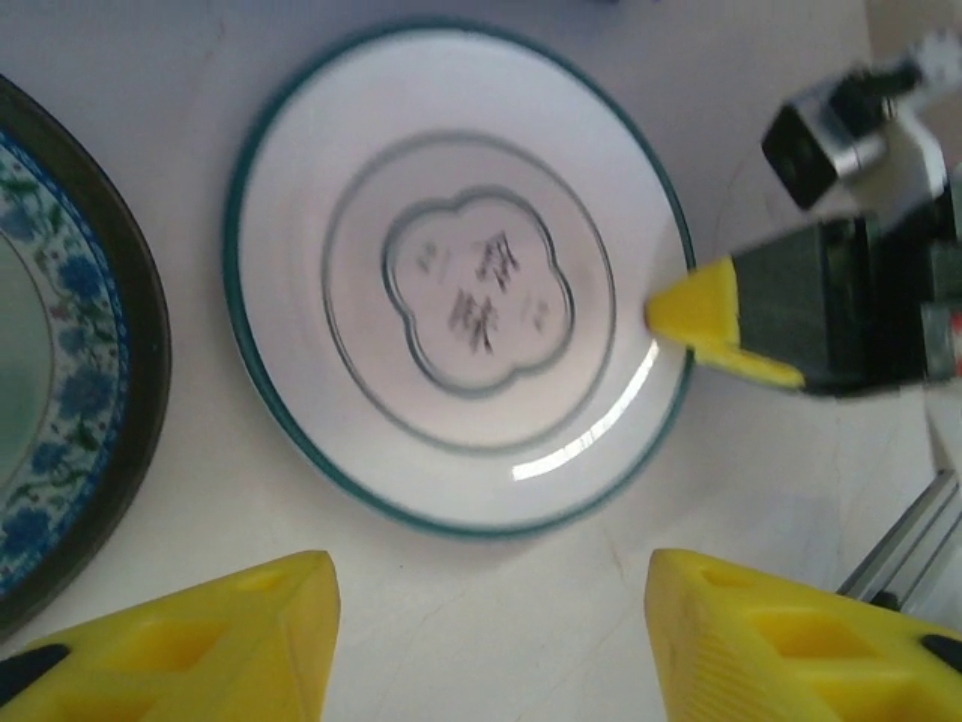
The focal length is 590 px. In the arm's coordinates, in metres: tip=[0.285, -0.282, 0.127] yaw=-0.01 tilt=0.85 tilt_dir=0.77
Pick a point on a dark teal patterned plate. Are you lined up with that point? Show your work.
Dark teal patterned plate: at (84, 337)
Spot straight below the gripper: (267, 508)
Offset right in the picture ≈ -0.049 m
Offset up in the picture ≈ 0.047 m
Picture right, in the arm's axes = (cos(yaw), sin(yaw)) = (cos(-0.01), sin(-0.01)) = (1.000, -0.010)
Picture up, in the arm's axes = (-sin(yaw), cos(yaw)) = (0.010, 1.000)
Move = offset right × picture right + offset up × picture up = -0.049 × (1.000, -0.010) + 0.047 × (0.010, 1.000) = (-0.049, 0.047) m
Goal = tip + move = (0.285, -0.282) + (-0.049, 0.047) = (0.236, -0.235) m
Distance to move = √((-0.049)² + 0.047²) = 0.068 m
Lined up (within 0.02 m)? 0.068 ≥ 0.02, so no
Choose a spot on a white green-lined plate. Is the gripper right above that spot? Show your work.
White green-lined plate: at (456, 229)
Spot straight below the gripper: (267, 508)
Offset right in the picture ≈ 0.067 m
Offset up in the picture ≈ 0.098 m
Picture right, in the arm's axes = (cos(yaw), sin(yaw)) = (cos(-0.01), sin(-0.01)) = (1.000, -0.010)
Picture up, in the arm's axes = (-sin(yaw), cos(yaw)) = (0.010, 1.000)
Move = offset right × picture right + offset up × picture up = 0.067 × (1.000, -0.010) + 0.098 × (0.010, 1.000) = (0.068, 0.097) m
Goal = tip + move = (0.285, -0.282) + (0.068, 0.097) = (0.353, -0.185) m
Distance to move = √(0.068² + 0.097²) = 0.118 m
Lined up (within 0.02 m)? 0.118 ≥ 0.02, so no
